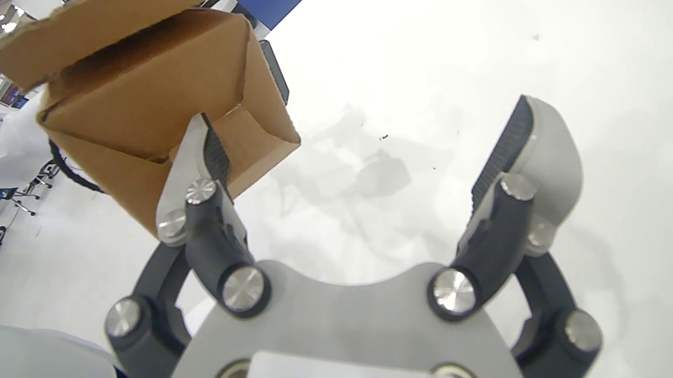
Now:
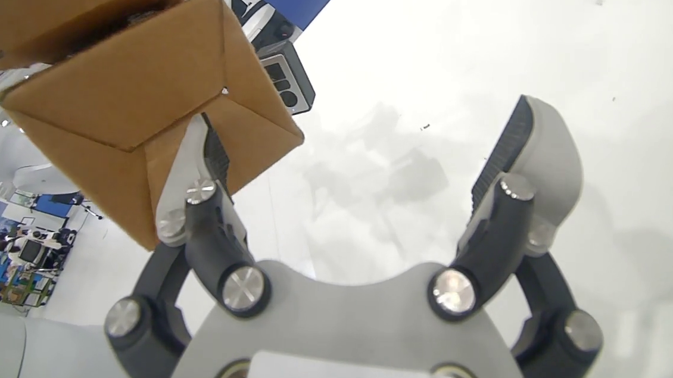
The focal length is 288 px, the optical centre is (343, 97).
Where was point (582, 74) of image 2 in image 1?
[526, 89]
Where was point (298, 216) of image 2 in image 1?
[266, 212]
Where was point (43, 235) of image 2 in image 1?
out of view
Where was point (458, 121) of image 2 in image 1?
[420, 126]
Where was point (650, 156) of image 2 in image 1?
hidden
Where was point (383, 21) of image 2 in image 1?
[354, 26]
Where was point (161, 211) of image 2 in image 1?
on the gripper
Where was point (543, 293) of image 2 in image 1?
on the gripper
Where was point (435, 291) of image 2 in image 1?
on the gripper
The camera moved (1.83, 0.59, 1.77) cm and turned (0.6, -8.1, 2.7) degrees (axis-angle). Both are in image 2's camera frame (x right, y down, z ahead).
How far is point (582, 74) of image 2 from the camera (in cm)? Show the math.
Same point in image 1: (526, 89)
Lens distortion: small
Corrected for the turn = (526, 89) rotated by (-0.6, 8.1, -2.7) degrees = (589, 81)
Disparity in x = 589 - 582 = 7 px, too small to triangulate
Estimated depth ≈ 25.0 cm
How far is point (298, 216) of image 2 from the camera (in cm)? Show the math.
Same point in image 1: (266, 212)
Lens distortion: small
Corrected for the turn = (266, 212) rotated by (-0.6, 8.1, -2.7) degrees = (313, 215)
Disparity in x = 313 - 298 = 15 px
Pixels from centre = 313 - 343 = -30 px
Depth = (focal length * move right - pixels from centre * move ahead) / disparity = (288 * 1.83 - (-30) * 1.77) / 15 = (527.04 - (-53.1)) / 15 = 580.14 / 15 = 38.7 cm
